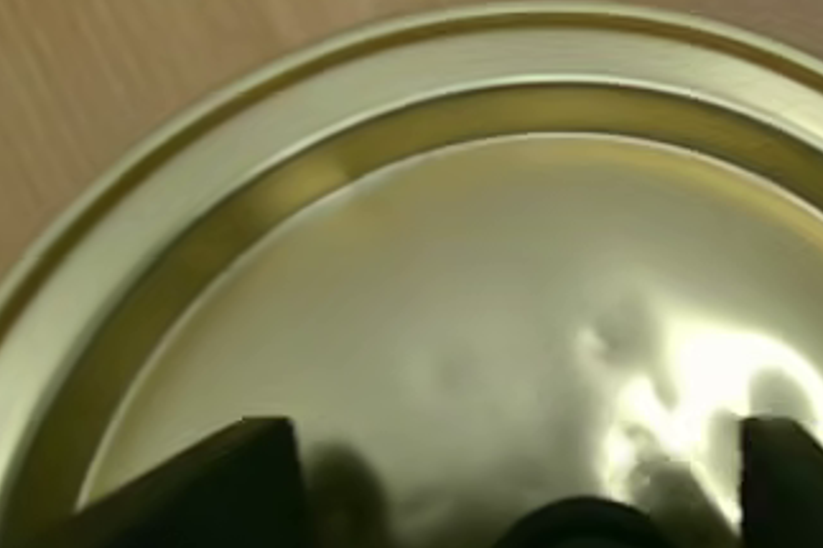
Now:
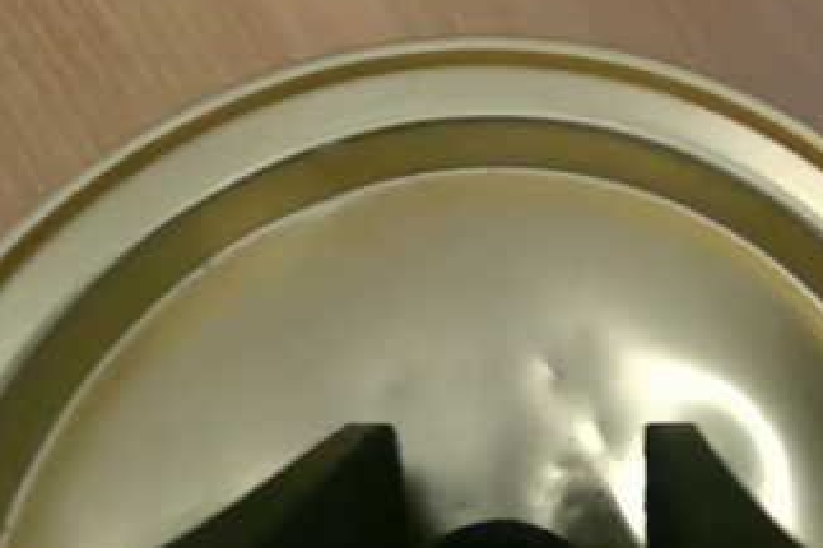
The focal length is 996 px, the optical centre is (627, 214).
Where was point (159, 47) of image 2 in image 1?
out of view
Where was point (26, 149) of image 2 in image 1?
out of view
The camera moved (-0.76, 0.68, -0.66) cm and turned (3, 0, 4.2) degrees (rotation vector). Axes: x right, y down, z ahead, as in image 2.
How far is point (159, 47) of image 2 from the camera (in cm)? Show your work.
In image 1: out of view, so can't triangulate
Depth ≈ 22.3 cm
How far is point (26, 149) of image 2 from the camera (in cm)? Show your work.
In image 1: out of view, so can't triangulate
Depth ≈ 21.3 cm
